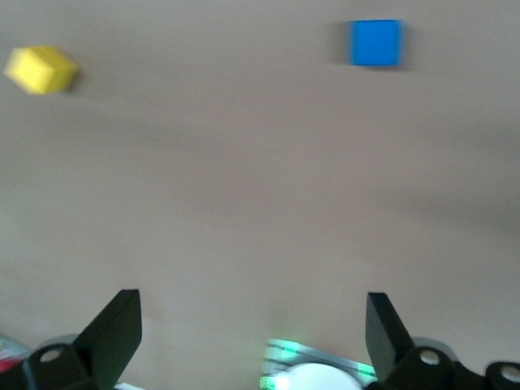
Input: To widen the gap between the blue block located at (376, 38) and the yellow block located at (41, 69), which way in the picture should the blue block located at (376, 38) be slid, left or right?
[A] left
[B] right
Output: B
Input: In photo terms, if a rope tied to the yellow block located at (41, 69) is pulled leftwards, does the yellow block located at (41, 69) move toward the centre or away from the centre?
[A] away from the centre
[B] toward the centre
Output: A
